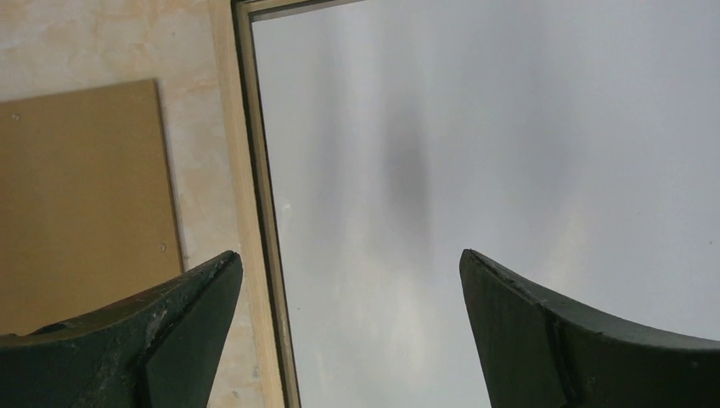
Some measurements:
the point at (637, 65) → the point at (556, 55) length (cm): 4.5
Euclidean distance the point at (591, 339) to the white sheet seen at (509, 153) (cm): 17.4
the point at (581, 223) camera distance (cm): 22.2
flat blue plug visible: NO.
